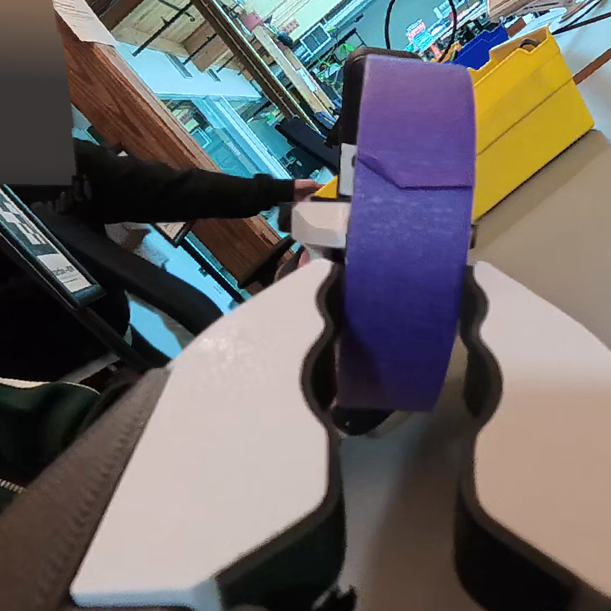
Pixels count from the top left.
Quick one: depth of point [209, 448], in inches?
=> around 3.3 inches
If I'm looking through this camera, how far away is point [101, 164], in inches?
=> around 48.4 inches
I'd like the distance from the camera to point [102, 404]. (Unit: inches)
=> around 18.6 inches
